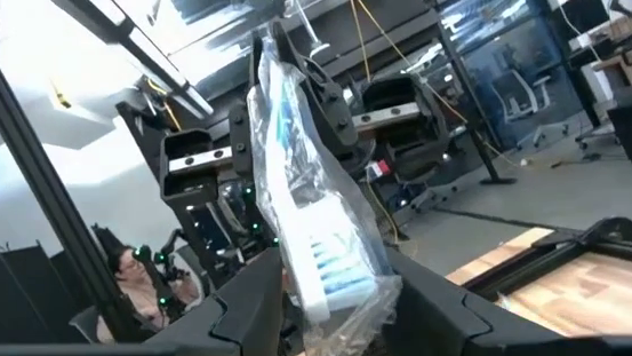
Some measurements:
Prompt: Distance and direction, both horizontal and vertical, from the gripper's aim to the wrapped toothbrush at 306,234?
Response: Left: 0.8 cm / up: 1.5 cm.

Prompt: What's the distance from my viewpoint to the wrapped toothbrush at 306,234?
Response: 9.5 cm.

